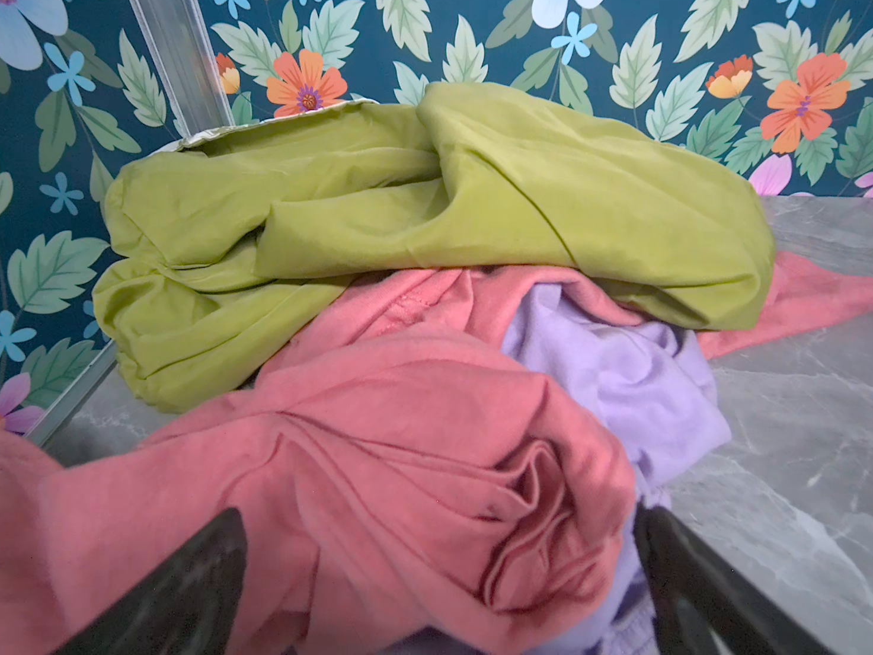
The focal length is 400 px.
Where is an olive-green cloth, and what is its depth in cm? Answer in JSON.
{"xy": [483, 176], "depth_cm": 15.3}
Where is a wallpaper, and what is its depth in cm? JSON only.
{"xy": [32, 98], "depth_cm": 27.3}
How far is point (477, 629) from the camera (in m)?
0.106
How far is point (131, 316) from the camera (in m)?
0.205
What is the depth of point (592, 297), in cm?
19.4
